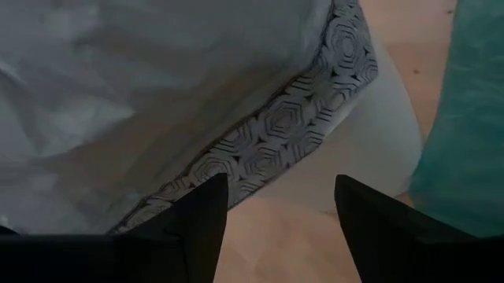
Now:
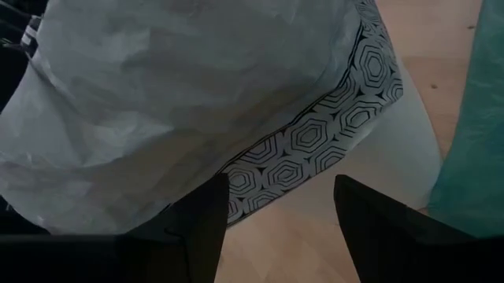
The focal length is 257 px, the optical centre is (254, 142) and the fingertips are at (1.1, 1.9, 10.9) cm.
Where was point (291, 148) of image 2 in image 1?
[267, 135]
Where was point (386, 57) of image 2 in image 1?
[359, 38]
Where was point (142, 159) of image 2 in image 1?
[106, 149]
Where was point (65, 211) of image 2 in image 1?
[30, 210]
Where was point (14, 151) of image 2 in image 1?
out of view
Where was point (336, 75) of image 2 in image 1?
[307, 55]
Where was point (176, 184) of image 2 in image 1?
[148, 175]
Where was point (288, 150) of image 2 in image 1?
[263, 136]
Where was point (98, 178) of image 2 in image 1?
[61, 171]
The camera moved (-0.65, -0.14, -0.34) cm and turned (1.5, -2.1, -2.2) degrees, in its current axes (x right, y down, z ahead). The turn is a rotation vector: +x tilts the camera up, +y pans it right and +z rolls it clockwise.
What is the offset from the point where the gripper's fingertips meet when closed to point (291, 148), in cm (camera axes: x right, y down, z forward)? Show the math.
Match in image 1: (267, 135)
Lens distortion: small
With the camera's turn undone = (267, 135) rotated by (-1.5, 2.1, 2.2) degrees = (277, 142)
Shift in x = 277 − 291 = -14 px
Pixels from centre = 277 − 254 = 23 px
Depth = (focal length × move right − pixels from centre × move ahead) / shift = (257 × (-0.65) − 23 × (-0.34)) / (-14) = (-167.05 − (-7.82)) / (-14) = -159.23 / (-14) = 11.4 cm
Right of the camera = (x − centre x) × depth / focal length = (291 − 254) × 11.4 / 257 = 1.6 cm
Down from the camera = (y − centre y) × depth / focal length = (148 − 142) × 11.4 / 257 = 0.3 cm
Offset = (right, down, depth) − fingertips = (1.6, 0.3, 11.4) − (1.1, 1.9, 10.9) = (0.5, -1.6, 0.5) cm
Between the fingers? maybe
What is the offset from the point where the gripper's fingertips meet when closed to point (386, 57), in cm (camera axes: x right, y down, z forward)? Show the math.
Match in image 1: (359, 38)
Lens distortion: small, but there's too little parallax to triangulate reliably
Estimated depth ≈ 11.4 cm
Right of the camera = (x − centre x) × depth / focal length = (386 − 254) × 11.4 / 257 = 5.9 cm
Down from the camera = (y − centre y) × depth / focal length = (57 − 142) × 11.4 / 257 = -3.8 cm
Offset = (right, down, depth) − fingertips = (5.9, -3.8, 11.4) − (1.1, 1.9, 10.9) = (4.8, -5.7, 0.5) cm
Between the fingers? no
